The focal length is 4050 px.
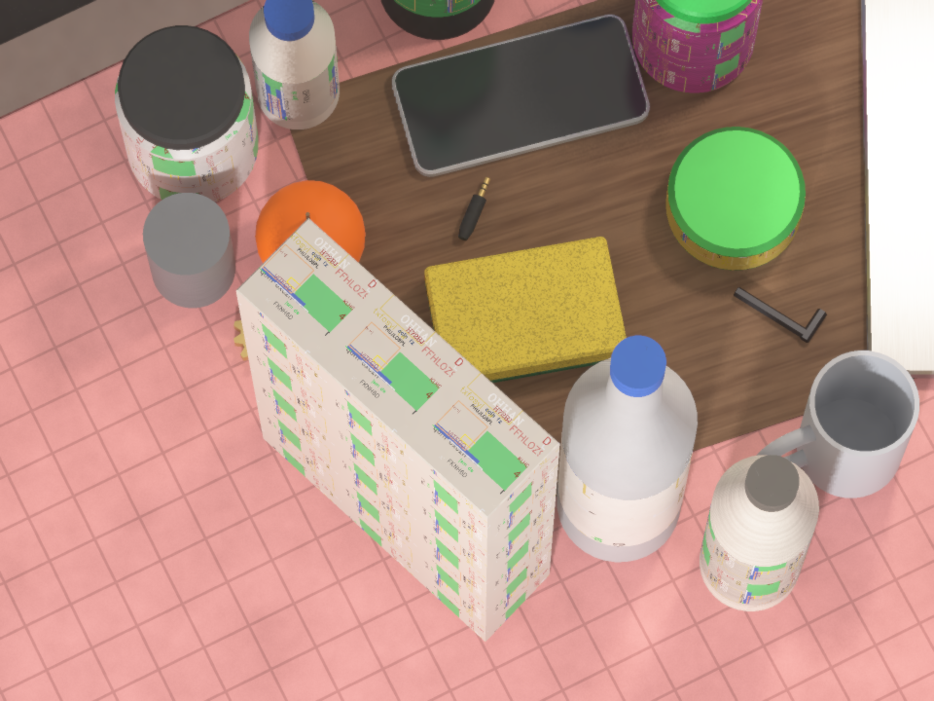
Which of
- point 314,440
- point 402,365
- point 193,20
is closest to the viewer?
point 402,365

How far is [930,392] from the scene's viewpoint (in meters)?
2.494

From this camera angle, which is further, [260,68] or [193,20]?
[193,20]

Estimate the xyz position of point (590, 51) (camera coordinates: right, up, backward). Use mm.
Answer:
(78, 188, -2548)

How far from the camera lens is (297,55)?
2437 mm

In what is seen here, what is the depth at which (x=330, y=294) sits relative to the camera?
2.193 m

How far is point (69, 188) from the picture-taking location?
99.69 inches

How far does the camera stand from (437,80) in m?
2.542

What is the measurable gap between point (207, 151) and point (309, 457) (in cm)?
19.5

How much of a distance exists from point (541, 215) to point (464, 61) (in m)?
0.111

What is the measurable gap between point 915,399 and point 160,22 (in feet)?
3.483

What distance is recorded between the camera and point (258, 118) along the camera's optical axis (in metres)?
2.545

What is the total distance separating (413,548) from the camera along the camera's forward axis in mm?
2388

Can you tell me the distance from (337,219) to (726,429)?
0.272m

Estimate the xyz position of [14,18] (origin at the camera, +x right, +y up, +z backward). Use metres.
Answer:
(-0.362, 0.265, -3.229)

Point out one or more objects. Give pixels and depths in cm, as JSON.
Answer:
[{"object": "bottle", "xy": [295, 62], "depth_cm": 244.1}, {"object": "sponge", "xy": [528, 309], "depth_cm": 248.1}]

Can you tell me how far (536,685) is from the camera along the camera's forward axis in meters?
2.441

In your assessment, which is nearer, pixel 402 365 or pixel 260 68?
pixel 402 365
